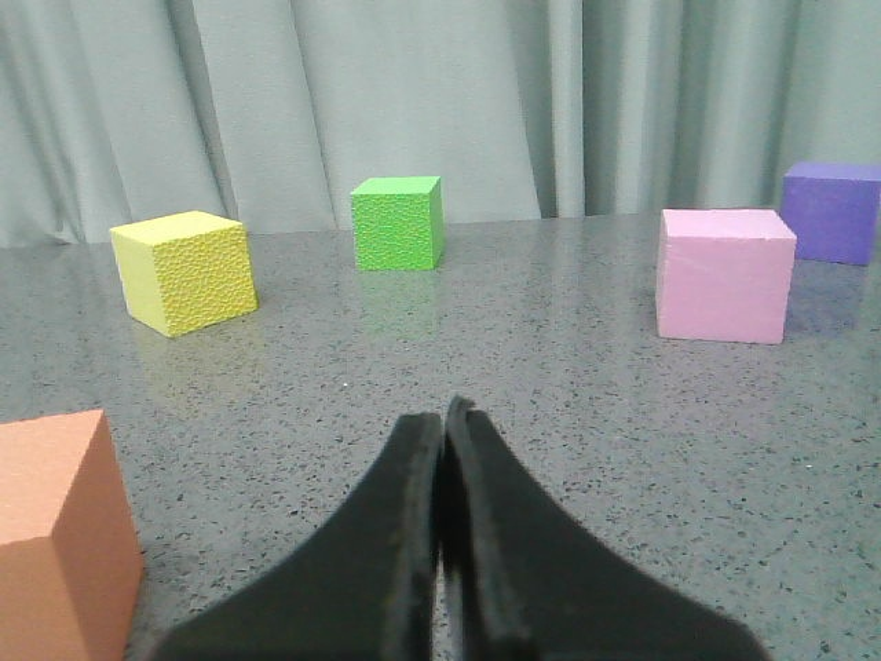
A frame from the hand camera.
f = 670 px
So how far is the lilac cube at x=830, y=207 from the pink cube at x=726, y=260 in inches? No need to be exact.
Answer: 7 inches
the depth at the pink cube at x=726, y=260 in inches? No need to be exact.
Answer: 14 inches
Please compare the lilac cube at x=830, y=207 and the orange cube at x=72, y=565 and say which is nearer to the camera.
Answer: The orange cube
Could you work out the distance between the yellow cube at x=185, y=262 and the green cube at x=395, y=210 in inches? No need to be exact.
Answer: 6 inches
gripper aperture needed for the yellow cube at x=185, y=262 in inches? No need to be exact.
Answer: 3 inches
Which one is deeper in the image, the yellow cube at x=185, y=262 or the green cube at x=395, y=210?
Answer: The green cube
